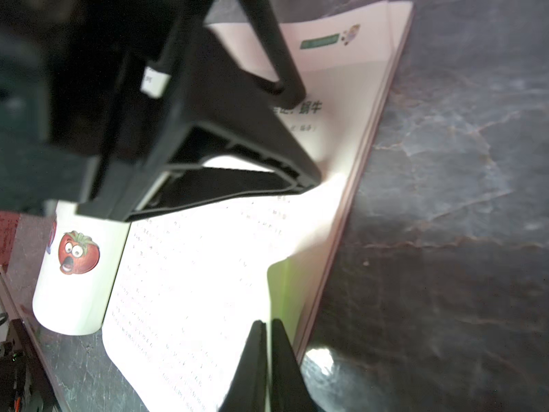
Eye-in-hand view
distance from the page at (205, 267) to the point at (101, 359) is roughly 171 mm
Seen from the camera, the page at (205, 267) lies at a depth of 152 mm.
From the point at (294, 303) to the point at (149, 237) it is 138 mm.
